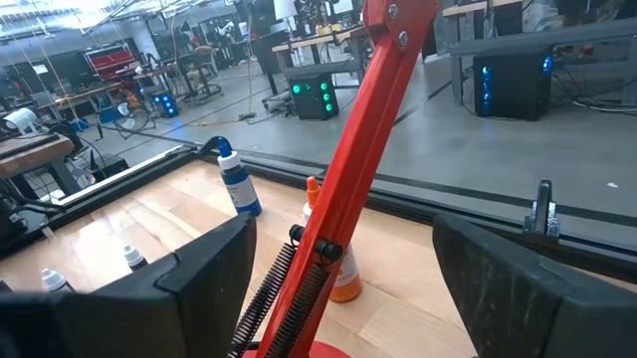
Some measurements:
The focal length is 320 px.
Q1. If grasping right here misses the cap near (133, 257), was the gripper too far to the right or left in the camera view?
1. right 2. left
A1. 1.

Q2. To avoid crossing, the arm entering from the image's left edge should take which object, the bottle near (235, 177) or the cap near (133, 257)?
1. the bottle 2. the cap
A2. 2.

Q3. If you slide a sheet of paper down over the printed photo from its top edge, which of the cap near (133, 257) or the bottle near (235, 177) gets hidden first?
1. the bottle 2. the cap
A3. 1.

